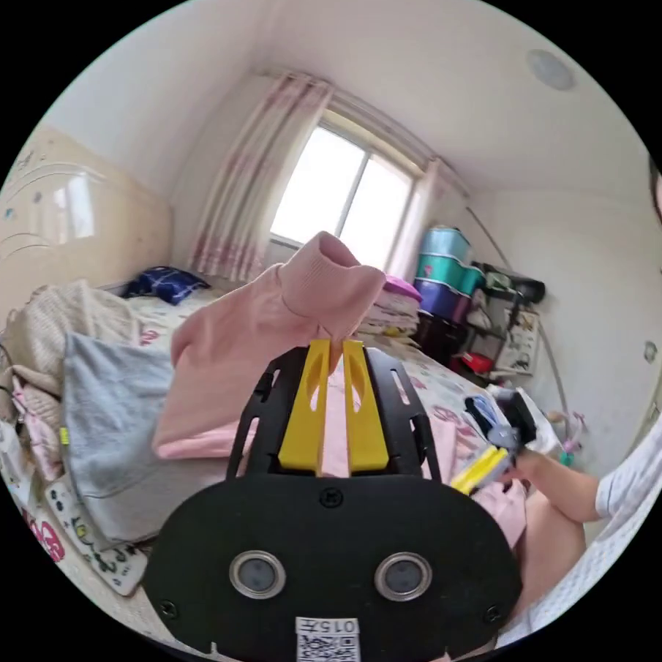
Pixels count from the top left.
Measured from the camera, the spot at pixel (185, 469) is 20.0 centimetres away.
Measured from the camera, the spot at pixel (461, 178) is 241.0 centimetres away.
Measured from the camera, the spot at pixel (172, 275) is 128.1 centimetres away.
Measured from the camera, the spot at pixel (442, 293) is 218.1 centimetres away.
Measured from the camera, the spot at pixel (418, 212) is 239.5 centimetres away.
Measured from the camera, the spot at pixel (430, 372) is 135.3 centimetres away.
